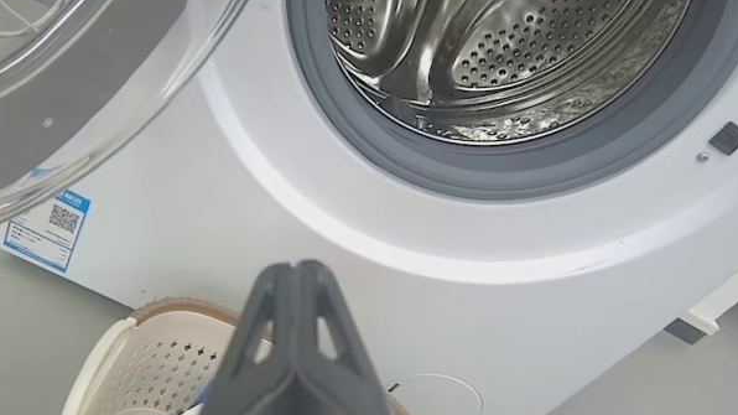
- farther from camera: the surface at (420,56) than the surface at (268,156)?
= Yes.
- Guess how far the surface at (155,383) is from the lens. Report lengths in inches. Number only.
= 21.4
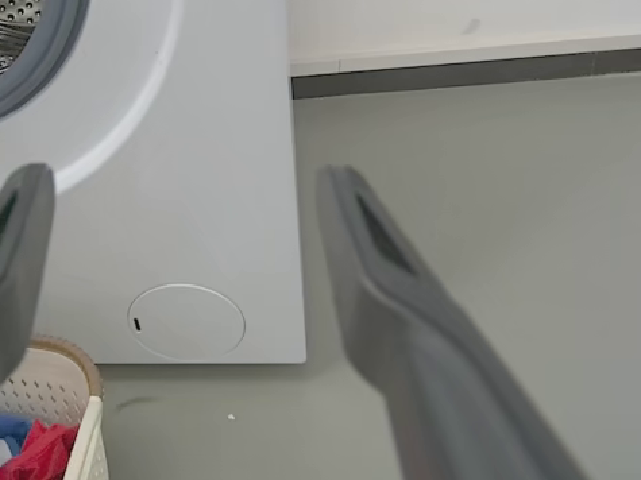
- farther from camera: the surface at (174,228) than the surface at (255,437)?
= No.
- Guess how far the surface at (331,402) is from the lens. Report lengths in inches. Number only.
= 27.4
